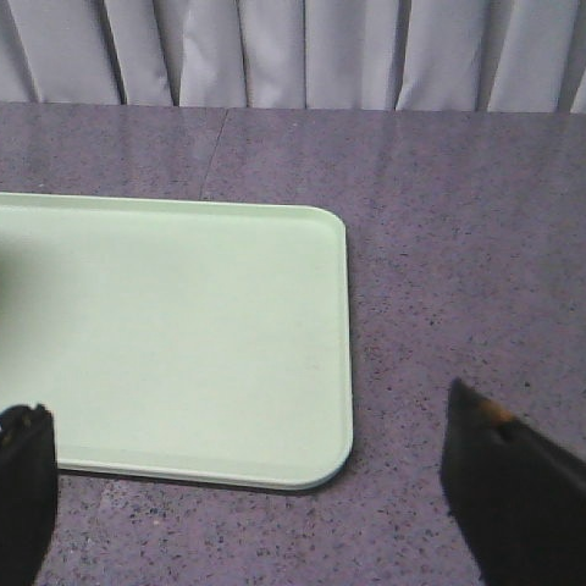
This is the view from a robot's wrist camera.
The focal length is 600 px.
<question>Looking at the image, does the light-green tray at pixel (176, 330) sit to the right of the end effector? Reply YES or NO.</question>
<answer>NO</answer>
<question>What's the approach distance from the fingertips to the light-green tray at pixel (176, 330)? Round it.</question>
<answer>27 cm</answer>
